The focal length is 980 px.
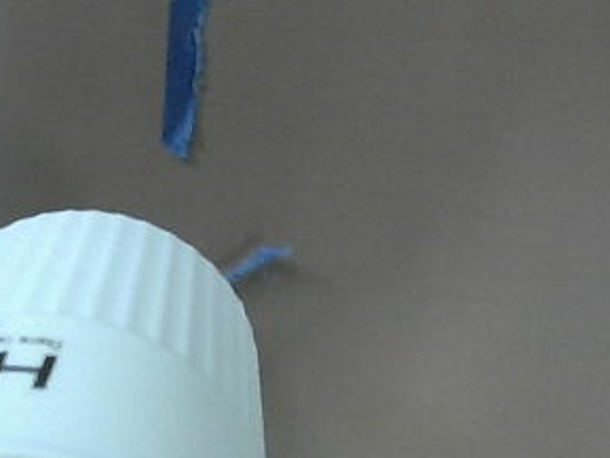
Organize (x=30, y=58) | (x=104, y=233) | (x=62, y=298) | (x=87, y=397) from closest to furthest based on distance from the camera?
(x=87, y=397) < (x=62, y=298) < (x=104, y=233) < (x=30, y=58)

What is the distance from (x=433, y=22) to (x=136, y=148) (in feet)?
0.25

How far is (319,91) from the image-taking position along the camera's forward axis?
242 millimetres

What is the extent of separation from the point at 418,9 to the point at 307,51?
0.03 meters

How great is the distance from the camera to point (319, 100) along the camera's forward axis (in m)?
0.24

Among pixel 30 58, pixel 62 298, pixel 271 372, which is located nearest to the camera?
pixel 62 298

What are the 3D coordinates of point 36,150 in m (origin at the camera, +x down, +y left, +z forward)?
(-0.019, 0.066, 0.236)

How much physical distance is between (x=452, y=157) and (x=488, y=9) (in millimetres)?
36

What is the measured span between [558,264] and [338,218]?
5.8 centimetres

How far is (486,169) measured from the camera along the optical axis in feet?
0.83

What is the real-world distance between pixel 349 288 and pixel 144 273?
0.284 ft

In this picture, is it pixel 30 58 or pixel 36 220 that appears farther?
pixel 30 58

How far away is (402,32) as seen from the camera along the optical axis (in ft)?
0.79

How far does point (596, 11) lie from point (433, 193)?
56 millimetres

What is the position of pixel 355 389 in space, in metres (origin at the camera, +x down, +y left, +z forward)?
(0.043, -0.013, 0.261)

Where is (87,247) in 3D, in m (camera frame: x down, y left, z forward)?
(0.003, 0.041, 0.181)

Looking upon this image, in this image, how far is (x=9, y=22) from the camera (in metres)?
0.23

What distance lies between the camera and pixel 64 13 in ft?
0.76

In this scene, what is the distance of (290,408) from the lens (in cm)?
25.9

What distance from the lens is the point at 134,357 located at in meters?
0.15

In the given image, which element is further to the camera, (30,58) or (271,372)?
(271,372)

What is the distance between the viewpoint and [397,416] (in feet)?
0.86
